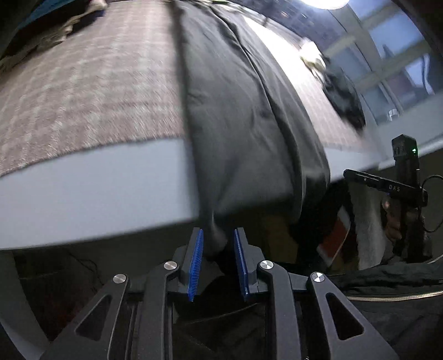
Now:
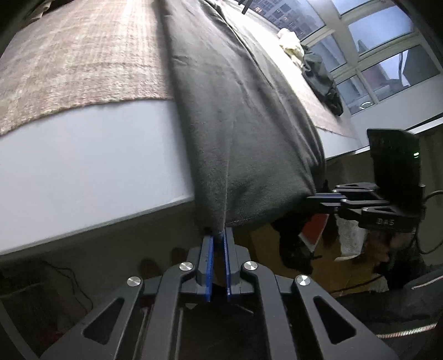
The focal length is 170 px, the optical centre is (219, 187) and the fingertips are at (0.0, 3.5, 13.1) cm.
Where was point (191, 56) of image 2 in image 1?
[204, 92]
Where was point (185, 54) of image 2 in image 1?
[199, 91]
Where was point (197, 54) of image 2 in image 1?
[211, 88]
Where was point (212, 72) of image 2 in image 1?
[224, 104]
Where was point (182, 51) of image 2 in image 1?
[198, 88]
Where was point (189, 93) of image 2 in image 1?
[202, 130]
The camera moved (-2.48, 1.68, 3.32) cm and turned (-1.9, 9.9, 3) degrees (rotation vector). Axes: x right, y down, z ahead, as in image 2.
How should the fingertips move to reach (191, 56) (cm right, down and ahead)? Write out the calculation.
Match in image 1: (204, 92)
Lens distortion: too large to triangulate
Depth by eye ≈ 12.3 cm
Right of the camera ≈ -2.6 cm
Down from the camera ≈ -12.3 cm
Offset = (right, down, depth) − fingertips = (-2.6, -12.3, 12.3) − (0.0, 3.5, 13.1) = (-2.6, -15.8, -0.8) cm
Would closing now pinch that exact spot? no
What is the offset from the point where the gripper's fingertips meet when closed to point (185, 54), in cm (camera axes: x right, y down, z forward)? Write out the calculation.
Match in image 1: (199, 91)
Lens distortion: too large to triangulate
Depth by eye ≈ 12.0 cm
Right of the camera ≈ -3.1 cm
Down from the camera ≈ -12.3 cm
Offset = (right, down, depth) − fingertips = (-3.1, -12.3, 12.0) − (0.0, 3.5, 13.1) = (-3.1, -15.8, -1.1) cm
Would closing now pinch that exact spot? no
